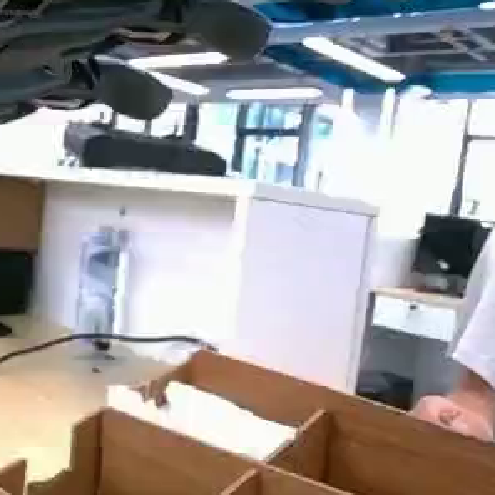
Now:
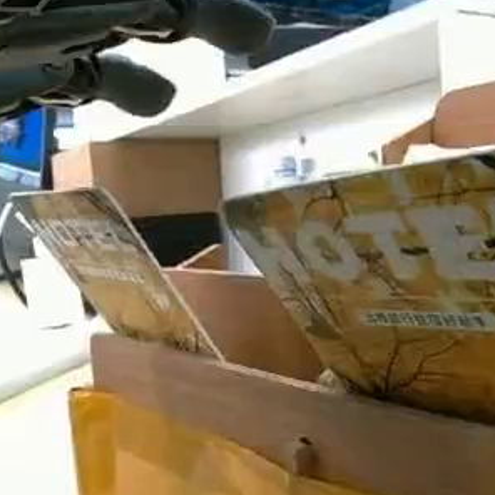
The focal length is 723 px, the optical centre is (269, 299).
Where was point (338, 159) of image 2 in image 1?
[153, 241]
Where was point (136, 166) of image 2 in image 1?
out of view
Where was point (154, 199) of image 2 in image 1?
out of view
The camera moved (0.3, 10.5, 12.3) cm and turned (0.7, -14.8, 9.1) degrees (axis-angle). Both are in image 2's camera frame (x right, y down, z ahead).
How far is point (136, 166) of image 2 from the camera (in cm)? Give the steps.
Same point in image 1: out of view, so can't triangulate
Depth ≈ 101.4 cm
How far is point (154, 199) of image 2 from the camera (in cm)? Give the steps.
Same point in image 1: out of view, so can't triangulate
Depth ≈ 102.8 cm
